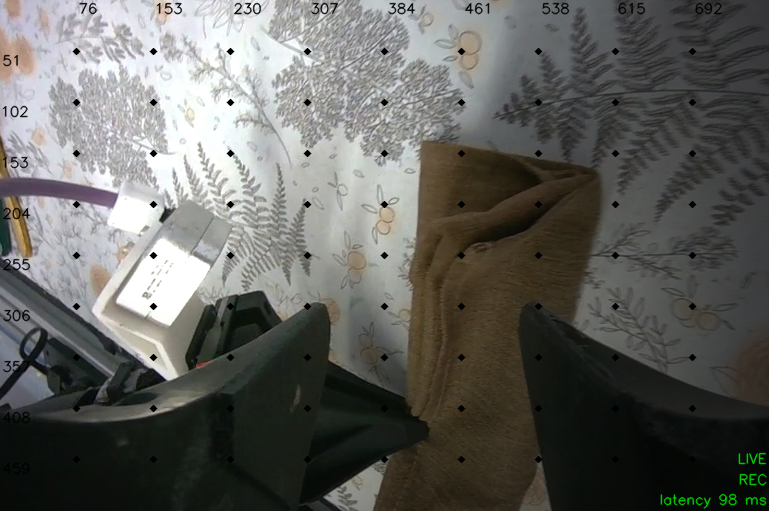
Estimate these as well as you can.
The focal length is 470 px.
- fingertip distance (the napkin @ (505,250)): 2.7 in.
